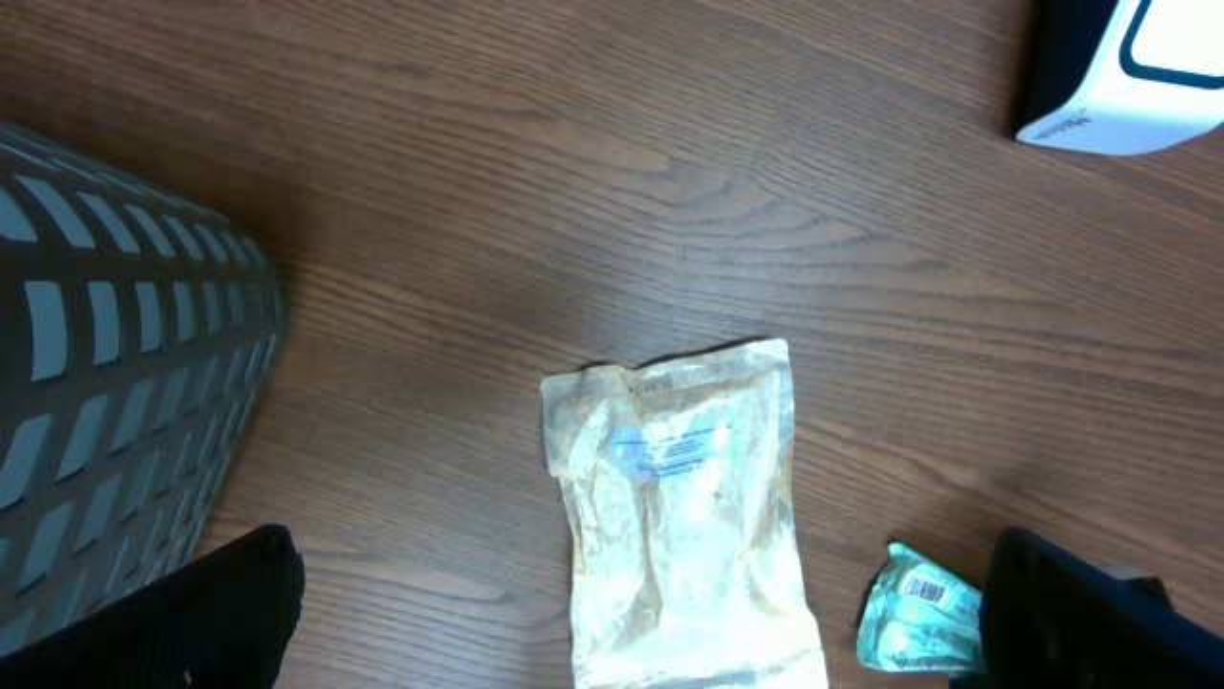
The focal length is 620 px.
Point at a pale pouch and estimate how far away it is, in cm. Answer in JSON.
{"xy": [670, 433], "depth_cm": 35.8}
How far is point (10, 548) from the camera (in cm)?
15.9
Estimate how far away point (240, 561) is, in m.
0.082
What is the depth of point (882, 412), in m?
0.396
